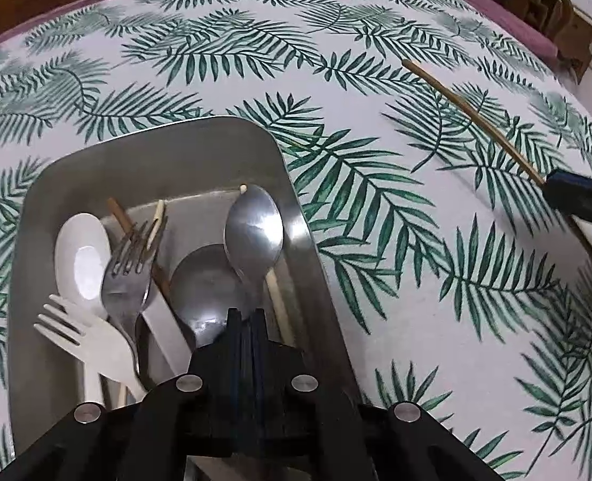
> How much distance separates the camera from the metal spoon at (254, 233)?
around 15.0 cm
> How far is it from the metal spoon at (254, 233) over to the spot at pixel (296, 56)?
around 21.2 cm
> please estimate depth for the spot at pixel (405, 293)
around 16.7 cm
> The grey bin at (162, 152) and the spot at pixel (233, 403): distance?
around 12.6 cm
